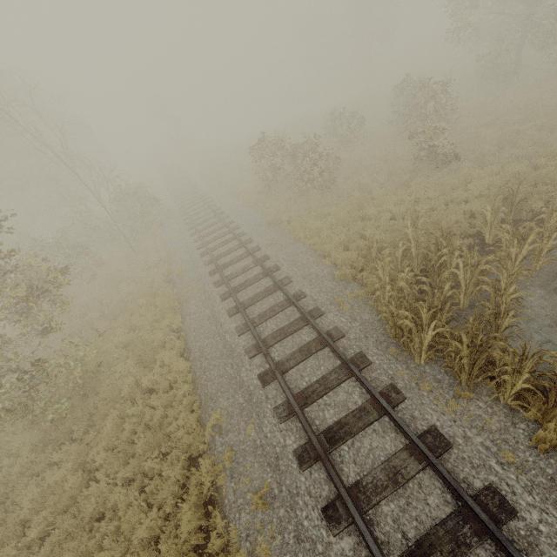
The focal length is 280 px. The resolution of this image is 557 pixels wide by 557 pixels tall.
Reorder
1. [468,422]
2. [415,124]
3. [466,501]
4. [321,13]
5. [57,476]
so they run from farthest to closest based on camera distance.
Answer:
[321,13], [415,124], [57,476], [468,422], [466,501]

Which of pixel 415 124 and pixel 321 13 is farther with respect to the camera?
pixel 321 13

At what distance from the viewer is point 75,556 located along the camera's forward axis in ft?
18.5

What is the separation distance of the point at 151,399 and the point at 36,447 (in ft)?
12.2

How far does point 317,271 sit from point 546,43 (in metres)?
22.4

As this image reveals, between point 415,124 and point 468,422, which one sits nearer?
point 468,422

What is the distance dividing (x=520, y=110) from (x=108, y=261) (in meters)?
25.3

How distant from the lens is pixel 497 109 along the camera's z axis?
16.2m

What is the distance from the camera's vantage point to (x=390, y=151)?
668 inches

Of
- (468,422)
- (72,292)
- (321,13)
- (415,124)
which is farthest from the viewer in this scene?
(321,13)

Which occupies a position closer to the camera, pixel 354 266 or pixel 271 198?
pixel 354 266

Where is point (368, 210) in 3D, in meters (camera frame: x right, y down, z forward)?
(3.91, -2.96, 12.08)

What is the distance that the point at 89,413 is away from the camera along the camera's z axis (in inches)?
345

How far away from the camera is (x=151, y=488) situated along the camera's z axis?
635 centimetres

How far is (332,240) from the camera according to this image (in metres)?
11.1

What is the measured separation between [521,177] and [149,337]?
1531 cm

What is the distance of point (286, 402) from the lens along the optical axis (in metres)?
6.34

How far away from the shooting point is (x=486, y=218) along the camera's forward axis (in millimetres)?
9305

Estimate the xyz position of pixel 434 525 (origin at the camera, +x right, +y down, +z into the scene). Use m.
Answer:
(2.34, 3.69, 4.17)
